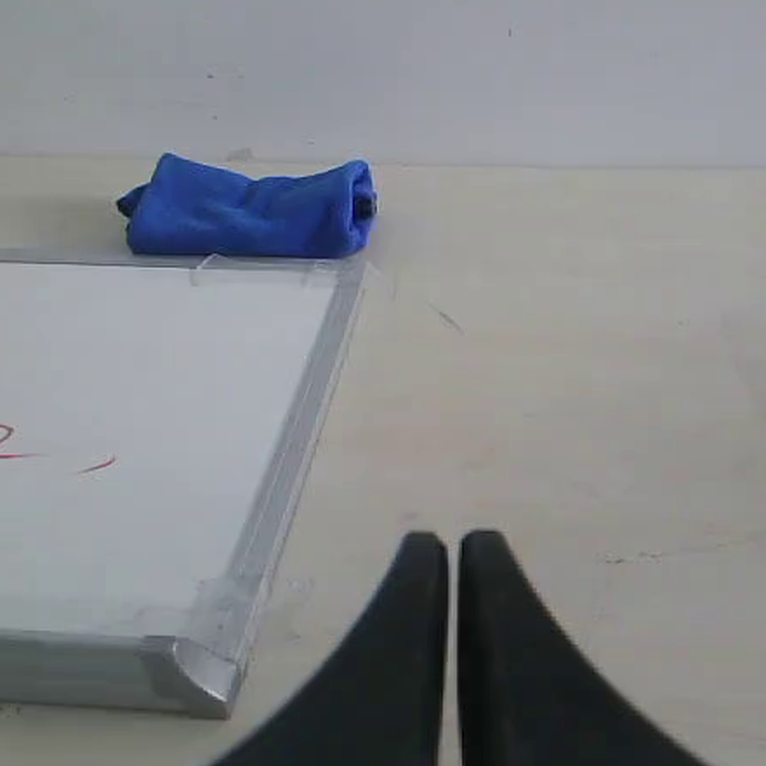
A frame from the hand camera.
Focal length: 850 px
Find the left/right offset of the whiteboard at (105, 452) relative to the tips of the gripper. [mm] 163 mm left.
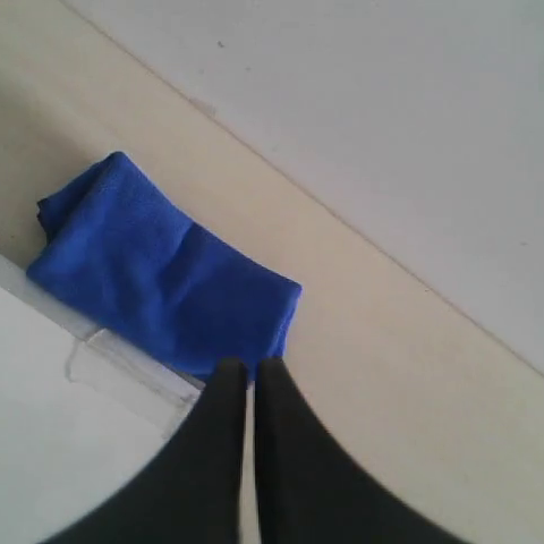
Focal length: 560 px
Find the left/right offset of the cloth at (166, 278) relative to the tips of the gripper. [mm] 51 mm left.
